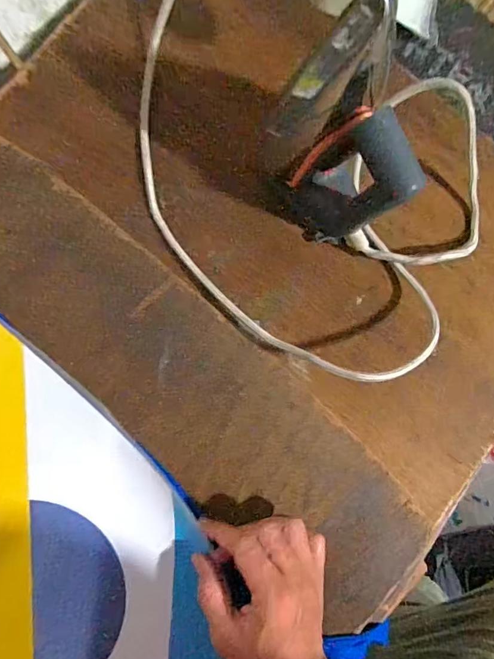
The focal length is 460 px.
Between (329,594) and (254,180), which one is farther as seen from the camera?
(254,180)

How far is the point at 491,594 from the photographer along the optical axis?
0.583 meters

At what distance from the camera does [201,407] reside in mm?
422

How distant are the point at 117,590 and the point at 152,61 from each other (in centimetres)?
48.0

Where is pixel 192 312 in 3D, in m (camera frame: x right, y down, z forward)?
(-0.049, -0.014, 0.433)

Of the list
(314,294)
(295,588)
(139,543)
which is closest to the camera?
(295,588)

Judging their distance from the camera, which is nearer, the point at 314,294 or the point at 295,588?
the point at 295,588

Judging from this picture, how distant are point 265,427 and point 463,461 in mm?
194

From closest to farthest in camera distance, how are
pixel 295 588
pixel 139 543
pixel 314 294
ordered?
pixel 295 588 < pixel 139 543 < pixel 314 294

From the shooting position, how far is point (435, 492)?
417 mm

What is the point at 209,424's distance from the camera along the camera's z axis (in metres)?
0.419

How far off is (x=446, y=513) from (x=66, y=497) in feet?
1.133

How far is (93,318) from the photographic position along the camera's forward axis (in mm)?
433

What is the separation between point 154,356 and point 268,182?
0.657ft

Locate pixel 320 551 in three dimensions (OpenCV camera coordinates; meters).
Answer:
(0.062, 0.185, 0.366)

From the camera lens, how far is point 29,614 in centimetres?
38.0

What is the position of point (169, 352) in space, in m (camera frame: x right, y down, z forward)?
(-0.070, 0.022, 0.427)

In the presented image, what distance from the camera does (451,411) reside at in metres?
0.434

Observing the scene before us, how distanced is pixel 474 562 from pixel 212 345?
36.54 inches

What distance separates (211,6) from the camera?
1.575 ft

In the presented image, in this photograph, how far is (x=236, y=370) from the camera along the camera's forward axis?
1.412ft

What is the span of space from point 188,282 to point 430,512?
12.38 inches

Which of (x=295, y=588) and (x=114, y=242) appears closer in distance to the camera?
(x=295, y=588)
